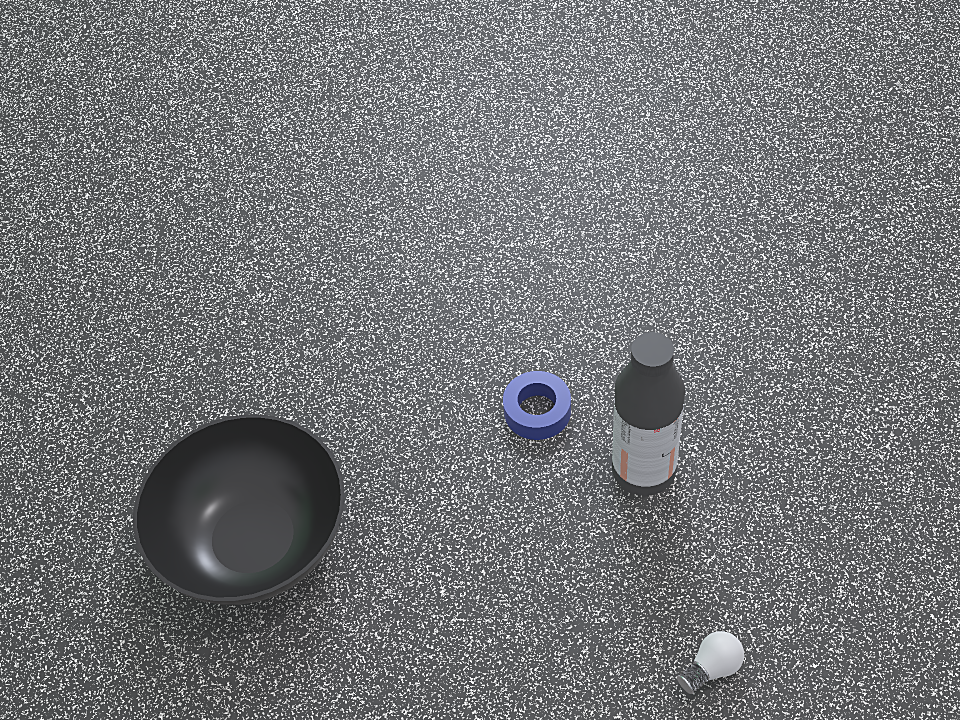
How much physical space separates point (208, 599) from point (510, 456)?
27.0 centimetres

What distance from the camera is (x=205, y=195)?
1288 mm

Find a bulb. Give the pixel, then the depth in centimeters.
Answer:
(713, 661), 95.6 centimeters

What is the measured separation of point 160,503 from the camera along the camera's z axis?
1.05 meters

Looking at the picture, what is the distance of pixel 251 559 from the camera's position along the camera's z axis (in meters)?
1.05

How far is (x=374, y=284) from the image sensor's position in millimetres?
1211

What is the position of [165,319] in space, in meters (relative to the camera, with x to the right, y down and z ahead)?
(-0.282, -0.036, 1.203)

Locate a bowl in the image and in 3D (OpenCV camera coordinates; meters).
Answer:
[239,509], at (-0.194, 0.120, 1.080)

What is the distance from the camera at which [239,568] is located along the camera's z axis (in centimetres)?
104.9

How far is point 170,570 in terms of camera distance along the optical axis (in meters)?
1.02

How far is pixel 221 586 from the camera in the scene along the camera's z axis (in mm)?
1033

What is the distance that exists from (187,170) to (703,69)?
52.2cm

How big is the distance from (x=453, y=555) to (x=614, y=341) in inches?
9.58

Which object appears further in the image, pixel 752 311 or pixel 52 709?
pixel 752 311

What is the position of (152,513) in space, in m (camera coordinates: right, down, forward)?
(-0.255, 0.119, 1.043)

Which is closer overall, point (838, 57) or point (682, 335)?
point (682, 335)

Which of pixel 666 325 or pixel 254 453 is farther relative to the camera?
pixel 666 325

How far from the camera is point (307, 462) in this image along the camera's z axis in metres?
1.07

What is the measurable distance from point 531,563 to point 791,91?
57.2 centimetres
